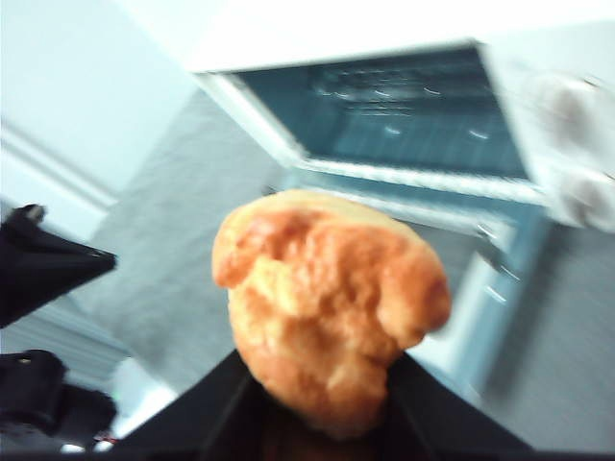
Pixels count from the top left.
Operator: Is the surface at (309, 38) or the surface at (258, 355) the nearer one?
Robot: Pretty sure it's the surface at (258, 355).
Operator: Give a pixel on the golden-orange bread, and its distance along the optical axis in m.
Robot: (327, 303), 0.079 m
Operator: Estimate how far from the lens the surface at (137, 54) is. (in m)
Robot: Looks like 1.276 m.
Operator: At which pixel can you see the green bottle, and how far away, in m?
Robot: There isn't a green bottle in this view.
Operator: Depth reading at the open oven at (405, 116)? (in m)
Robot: The depth is 0.479 m.
